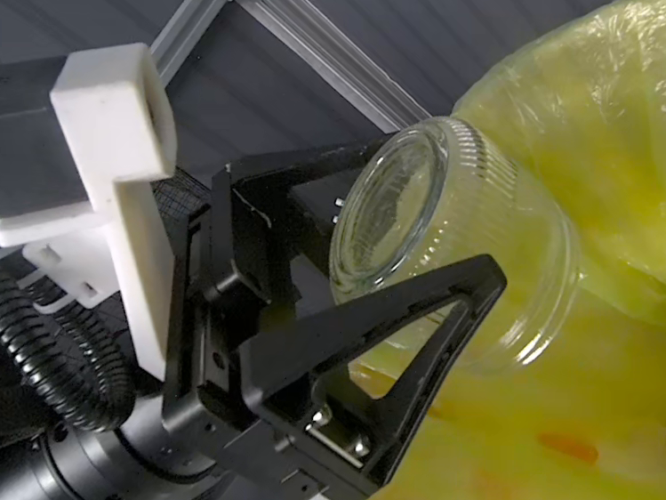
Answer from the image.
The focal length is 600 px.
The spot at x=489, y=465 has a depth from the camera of 11 inches.
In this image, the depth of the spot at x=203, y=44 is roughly 29 inches.
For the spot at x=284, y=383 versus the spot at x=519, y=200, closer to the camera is the spot at x=284, y=383.
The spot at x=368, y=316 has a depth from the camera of 6 inches.
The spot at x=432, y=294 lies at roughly 7 inches from the camera.
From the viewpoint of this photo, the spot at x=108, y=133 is 6 inches away.
